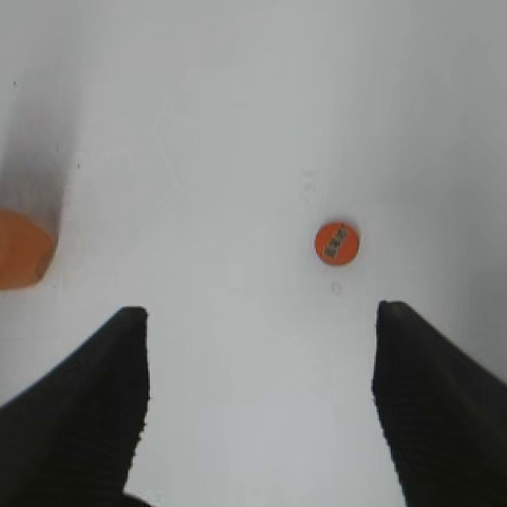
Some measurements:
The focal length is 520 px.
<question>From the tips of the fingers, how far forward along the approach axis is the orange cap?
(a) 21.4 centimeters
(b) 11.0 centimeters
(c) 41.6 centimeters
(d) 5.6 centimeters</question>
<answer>(a) 21.4 centimeters</answer>
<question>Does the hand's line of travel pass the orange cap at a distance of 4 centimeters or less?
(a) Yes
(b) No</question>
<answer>(b) No</answer>
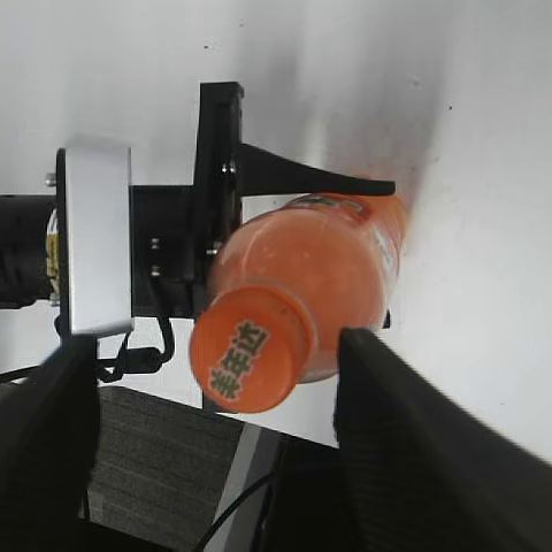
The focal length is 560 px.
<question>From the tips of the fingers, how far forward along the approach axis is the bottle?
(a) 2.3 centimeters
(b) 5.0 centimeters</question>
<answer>(b) 5.0 centimeters</answer>
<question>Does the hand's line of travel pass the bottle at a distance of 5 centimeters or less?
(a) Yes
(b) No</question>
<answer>(a) Yes</answer>
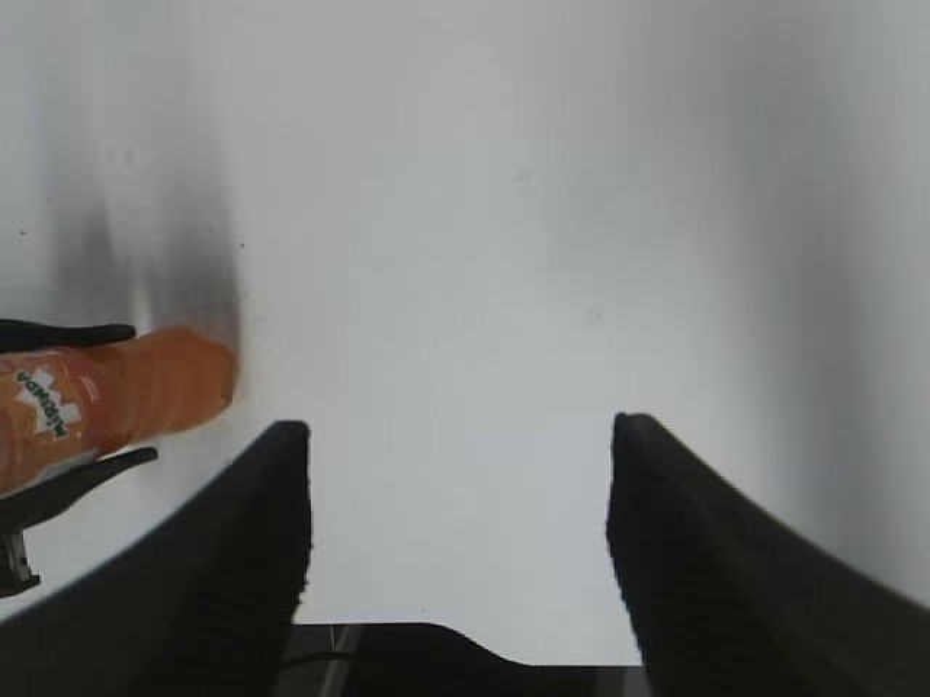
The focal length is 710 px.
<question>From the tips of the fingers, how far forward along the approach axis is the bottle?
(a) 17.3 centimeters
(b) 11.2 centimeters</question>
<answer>(a) 17.3 centimeters</answer>
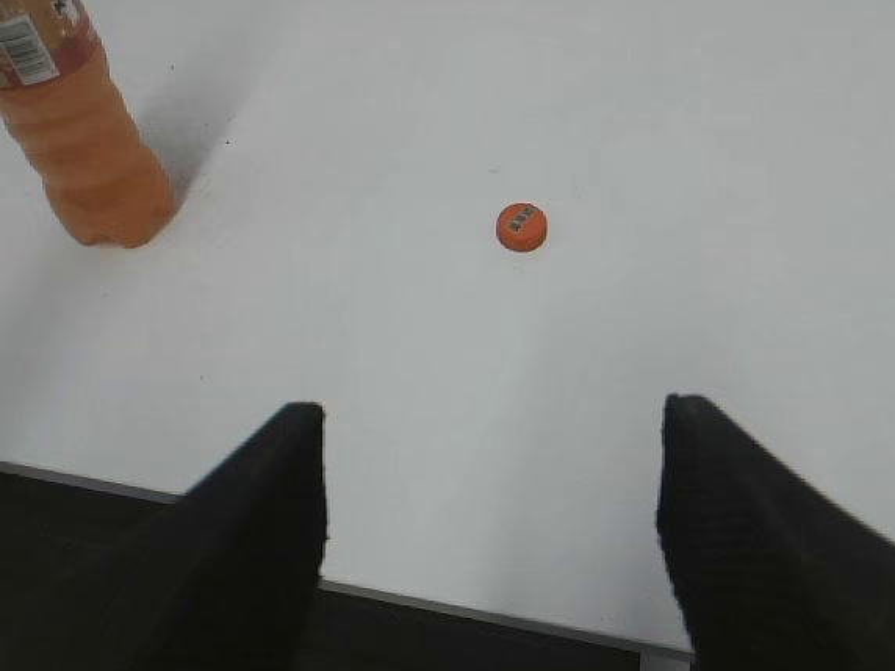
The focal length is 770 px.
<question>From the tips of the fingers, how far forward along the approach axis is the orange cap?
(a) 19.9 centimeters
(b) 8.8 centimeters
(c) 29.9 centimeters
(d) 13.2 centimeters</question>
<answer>(c) 29.9 centimeters</answer>
